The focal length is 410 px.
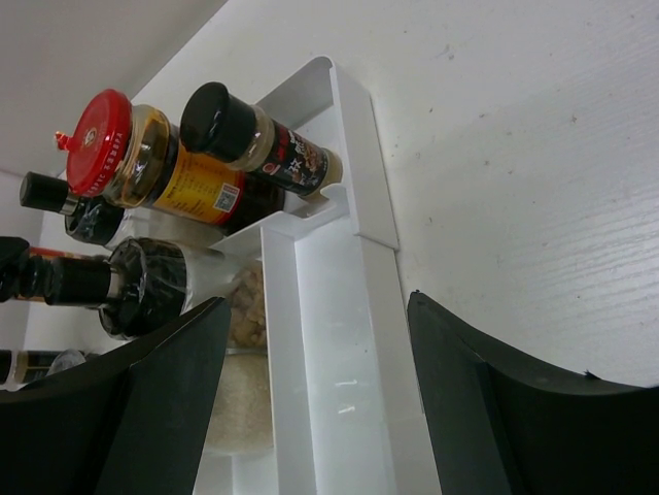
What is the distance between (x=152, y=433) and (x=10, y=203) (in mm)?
904

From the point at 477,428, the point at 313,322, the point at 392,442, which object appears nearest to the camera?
the point at 477,428

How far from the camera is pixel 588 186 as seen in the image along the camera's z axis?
0.19 metres

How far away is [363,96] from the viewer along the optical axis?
280 mm

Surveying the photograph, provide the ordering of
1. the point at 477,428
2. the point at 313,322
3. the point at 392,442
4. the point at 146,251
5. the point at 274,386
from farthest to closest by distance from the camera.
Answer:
the point at 313,322 → the point at 274,386 → the point at 146,251 → the point at 392,442 → the point at 477,428

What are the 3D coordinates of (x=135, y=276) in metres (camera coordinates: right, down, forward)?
(-0.103, 0.014, 0.213)

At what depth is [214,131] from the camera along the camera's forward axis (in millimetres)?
214

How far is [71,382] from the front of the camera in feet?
0.24

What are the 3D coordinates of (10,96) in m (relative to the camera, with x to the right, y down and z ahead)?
(-0.475, -0.229, 0.593)

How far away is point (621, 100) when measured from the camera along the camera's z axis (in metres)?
0.19

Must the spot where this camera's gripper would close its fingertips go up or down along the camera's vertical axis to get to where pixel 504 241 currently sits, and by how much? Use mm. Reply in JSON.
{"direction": "up", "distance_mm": 24}

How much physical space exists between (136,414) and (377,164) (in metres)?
0.21

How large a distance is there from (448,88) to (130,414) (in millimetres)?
246

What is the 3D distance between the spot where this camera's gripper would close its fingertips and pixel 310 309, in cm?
13.1

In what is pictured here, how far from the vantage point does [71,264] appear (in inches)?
7.78

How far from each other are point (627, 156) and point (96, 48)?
0.61m

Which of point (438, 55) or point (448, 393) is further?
point (438, 55)

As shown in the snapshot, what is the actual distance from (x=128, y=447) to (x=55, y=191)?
268 mm

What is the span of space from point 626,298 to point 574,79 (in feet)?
0.37

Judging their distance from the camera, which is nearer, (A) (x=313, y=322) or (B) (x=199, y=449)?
(B) (x=199, y=449)

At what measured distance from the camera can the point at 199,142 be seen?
219 millimetres

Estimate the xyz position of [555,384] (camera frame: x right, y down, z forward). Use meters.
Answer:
(0.037, 0.022, 0.067)

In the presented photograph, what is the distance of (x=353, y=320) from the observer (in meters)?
0.26

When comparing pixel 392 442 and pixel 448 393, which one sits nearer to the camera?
pixel 448 393

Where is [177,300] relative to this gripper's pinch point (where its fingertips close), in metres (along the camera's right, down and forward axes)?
(-0.079, 0.008, 0.071)

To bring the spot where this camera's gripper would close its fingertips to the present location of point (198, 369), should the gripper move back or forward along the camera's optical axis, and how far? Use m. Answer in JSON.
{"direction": "back", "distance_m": 0.035}

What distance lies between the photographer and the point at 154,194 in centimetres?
25.1
